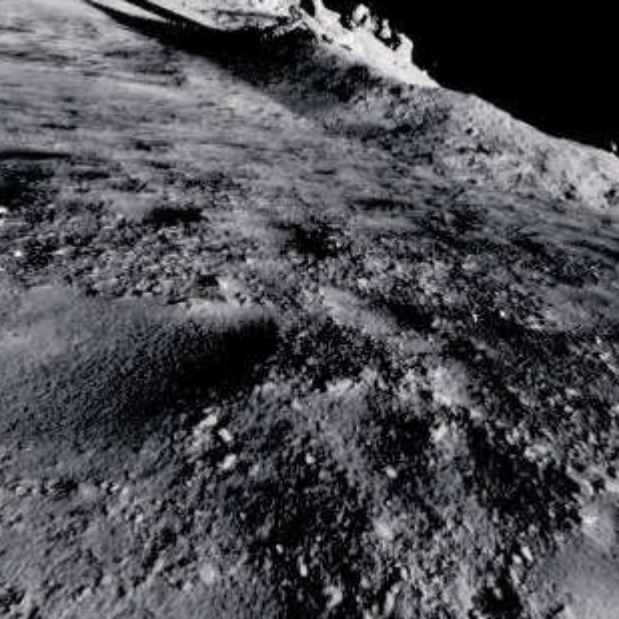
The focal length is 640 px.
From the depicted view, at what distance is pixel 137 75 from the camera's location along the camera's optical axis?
2000 centimetres

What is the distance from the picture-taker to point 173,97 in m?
16.7

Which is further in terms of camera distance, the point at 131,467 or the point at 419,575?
the point at 131,467

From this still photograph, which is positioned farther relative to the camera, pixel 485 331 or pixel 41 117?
pixel 41 117

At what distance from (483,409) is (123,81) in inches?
679

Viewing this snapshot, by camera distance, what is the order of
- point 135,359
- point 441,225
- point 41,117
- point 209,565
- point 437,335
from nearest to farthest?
1. point 209,565
2. point 135,359
3. point 437,335
4. point 441,225
5. point 41,117

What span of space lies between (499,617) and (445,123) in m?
22.3

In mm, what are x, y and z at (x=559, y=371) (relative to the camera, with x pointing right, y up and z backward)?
(1238, -279, -3199)

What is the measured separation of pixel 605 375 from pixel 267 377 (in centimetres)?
179

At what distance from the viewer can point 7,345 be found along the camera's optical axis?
7.75ft

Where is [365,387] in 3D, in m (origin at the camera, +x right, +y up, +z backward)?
(0.23, -0.28, -2.60)

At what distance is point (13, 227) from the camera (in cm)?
363

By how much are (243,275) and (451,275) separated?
1.91 meters

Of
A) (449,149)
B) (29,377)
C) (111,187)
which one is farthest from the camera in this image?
(449,149)

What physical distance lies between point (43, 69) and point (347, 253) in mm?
13681

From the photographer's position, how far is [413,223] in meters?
6.96

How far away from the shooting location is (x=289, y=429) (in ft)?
7.12

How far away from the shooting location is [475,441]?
238 centimetres

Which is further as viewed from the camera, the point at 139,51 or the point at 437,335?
the point at 139,51

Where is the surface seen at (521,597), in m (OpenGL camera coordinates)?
(0.52, -0.67, -1.66)

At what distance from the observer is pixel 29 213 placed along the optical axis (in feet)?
12.9

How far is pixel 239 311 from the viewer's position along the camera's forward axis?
122 inches

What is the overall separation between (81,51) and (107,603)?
79.1ft
